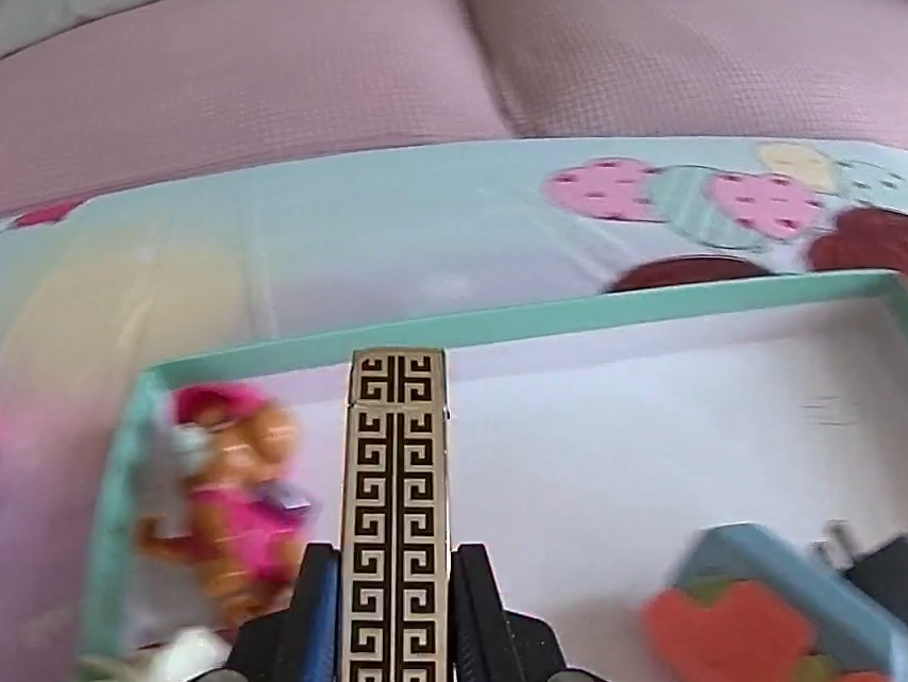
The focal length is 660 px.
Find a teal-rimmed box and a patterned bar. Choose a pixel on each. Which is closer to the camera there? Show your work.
Teal-rimmed box: at (122, 455), depth ≈ 19.6 cm
Patterned bar: at (394, 637), depth ≈ 10.5 cm
Compare the depths: 10.5 < 19.6
Answer: patterned bar
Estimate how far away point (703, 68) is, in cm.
39.2
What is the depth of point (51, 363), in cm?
27.0
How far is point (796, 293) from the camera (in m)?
0.208
